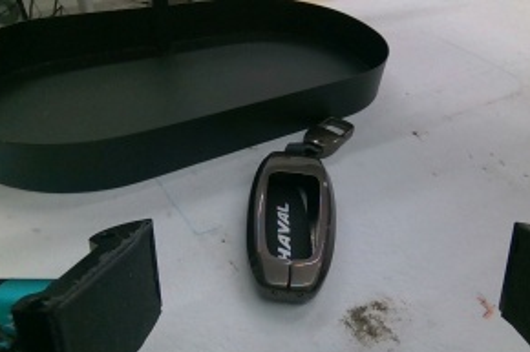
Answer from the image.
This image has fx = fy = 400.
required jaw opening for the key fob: 3.9 centimeters
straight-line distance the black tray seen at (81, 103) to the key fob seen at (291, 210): 16.7 centimeters
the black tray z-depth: 25.7 centimeters
